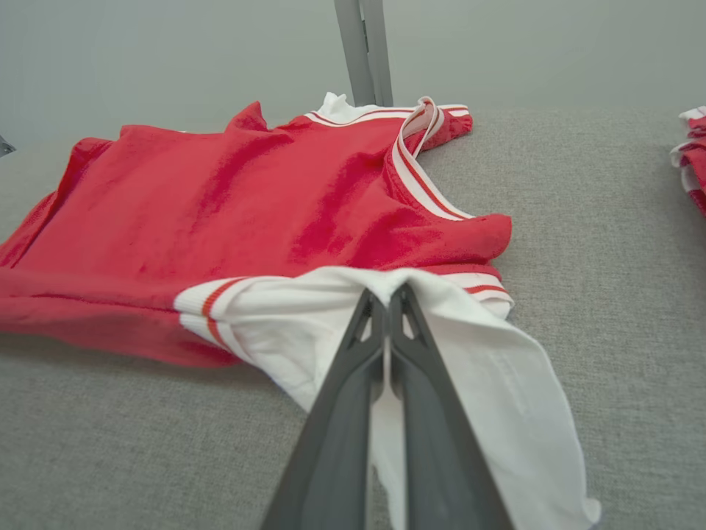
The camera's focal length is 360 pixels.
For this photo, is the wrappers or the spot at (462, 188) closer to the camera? Not in view.
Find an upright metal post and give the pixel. (362, 52)
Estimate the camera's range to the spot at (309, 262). 0.220 metres.
